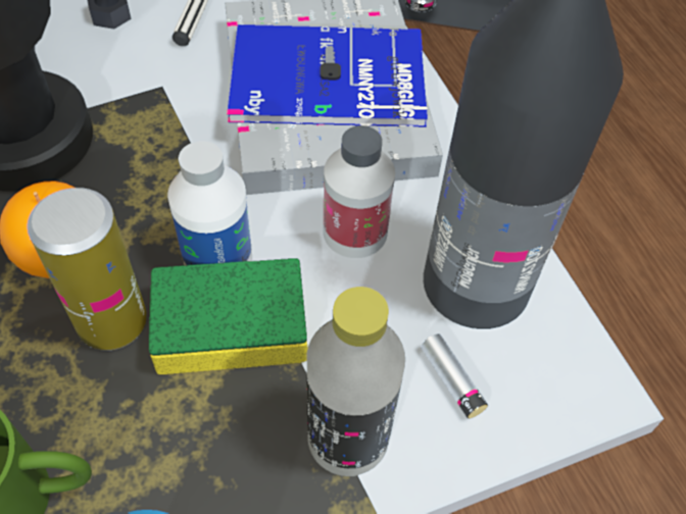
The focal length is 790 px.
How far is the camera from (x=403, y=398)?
584 millimetres

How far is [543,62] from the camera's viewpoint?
1.364 ft

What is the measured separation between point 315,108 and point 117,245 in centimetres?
24.4

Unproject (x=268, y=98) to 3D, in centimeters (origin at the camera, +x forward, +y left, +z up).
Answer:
(69.8, 6.5, 13.9)

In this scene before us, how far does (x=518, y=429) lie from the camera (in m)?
0.57

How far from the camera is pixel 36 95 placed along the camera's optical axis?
0.65 m

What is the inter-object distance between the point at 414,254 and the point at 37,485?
33.1cm

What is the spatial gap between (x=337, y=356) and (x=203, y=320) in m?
0.17

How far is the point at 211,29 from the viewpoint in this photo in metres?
0.81

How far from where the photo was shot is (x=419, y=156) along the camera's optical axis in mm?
679

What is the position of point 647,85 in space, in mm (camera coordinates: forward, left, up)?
(1985, -764, 431)

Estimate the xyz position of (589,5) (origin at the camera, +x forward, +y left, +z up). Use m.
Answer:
(0.402, -0.125, 0.128)

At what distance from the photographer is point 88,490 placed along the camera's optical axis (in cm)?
53.8

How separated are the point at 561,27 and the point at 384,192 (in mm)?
216

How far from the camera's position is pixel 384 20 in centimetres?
77.8

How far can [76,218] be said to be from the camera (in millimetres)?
501
